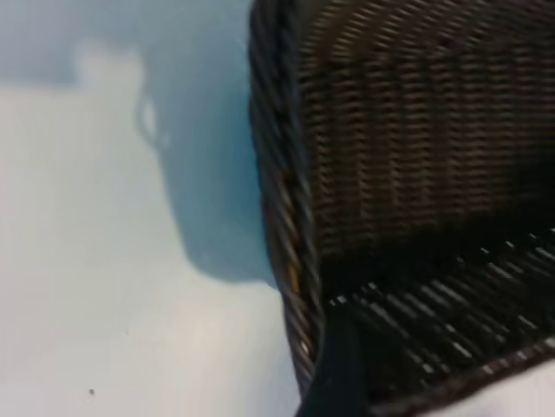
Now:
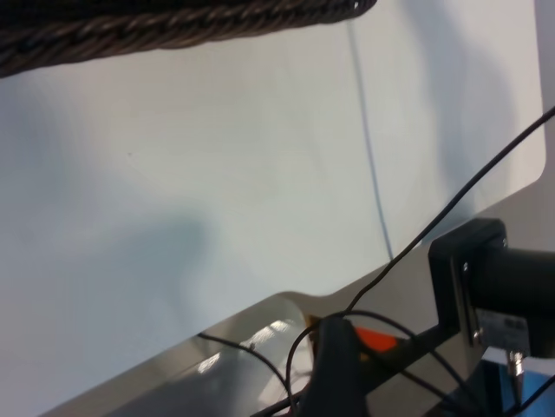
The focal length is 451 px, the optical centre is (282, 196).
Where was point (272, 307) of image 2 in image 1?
out of view
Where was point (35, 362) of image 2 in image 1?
out of view
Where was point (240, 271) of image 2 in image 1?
out of view
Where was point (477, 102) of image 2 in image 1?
out of view
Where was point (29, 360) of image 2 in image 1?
out of view
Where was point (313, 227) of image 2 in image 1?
out of view
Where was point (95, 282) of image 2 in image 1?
out of view
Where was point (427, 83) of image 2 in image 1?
out of view
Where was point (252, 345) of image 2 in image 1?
out of view
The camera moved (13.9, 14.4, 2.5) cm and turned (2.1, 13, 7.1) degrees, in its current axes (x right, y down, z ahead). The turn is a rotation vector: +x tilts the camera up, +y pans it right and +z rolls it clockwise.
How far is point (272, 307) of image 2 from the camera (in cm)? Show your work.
In image 1: out of view, so can't triangulate
Depth by eye ≈ 42.8 cm
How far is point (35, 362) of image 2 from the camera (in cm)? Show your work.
In image 1: out of view, so can't triangulate
Depth by eye ≈ 22.8 cm
